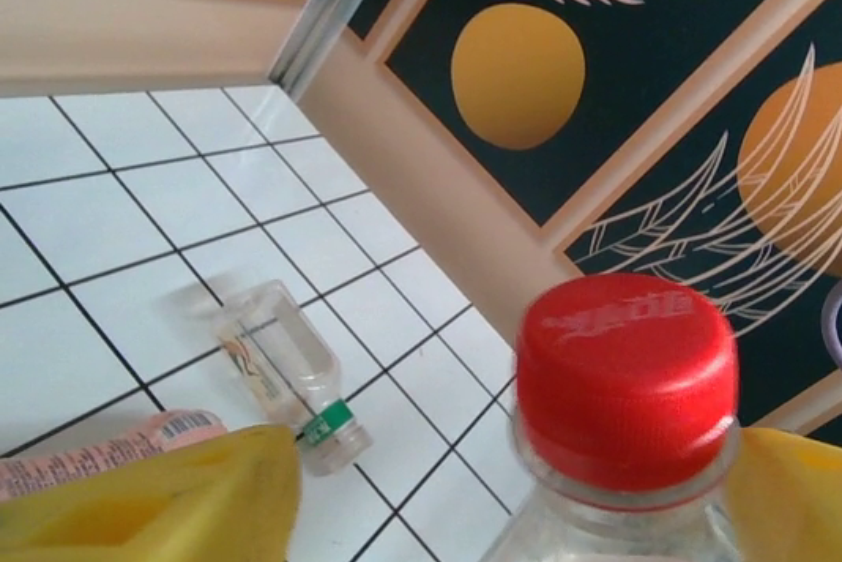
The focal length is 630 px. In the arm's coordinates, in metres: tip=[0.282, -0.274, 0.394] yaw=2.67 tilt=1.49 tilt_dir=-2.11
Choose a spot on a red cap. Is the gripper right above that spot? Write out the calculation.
Red cap: at (628, 367)
Where the gripper would land: (510, 456)
Error right in the picture ≈ -0.002 m
Error up in the picture ≈ -0.003 m
Picture right, in the arm's axes = (cos(yaw), sin(yaw)) = (cos(2.67), sin(2.67)) = (-0.891, 0.454)
Picture up, in the arm's axes = (-sin(yaw), cos(yaw)) = (-0.454, -0.891)
Move = error right × picture right + error up × picture up = -0.002 × (-0.891, 0.454) + (-0.003) × (-0.454, -0.891) = (0.003, 0.002) m
Target = tip + move = (0.282, -0.274) + (0.003, 0.002) = (0.285, -0.272) m
Length of the move = √(0.003² + 0.002²) = 0.004 m
Lined up (within 0.02 m)? 0.004 < 0.02, so yes
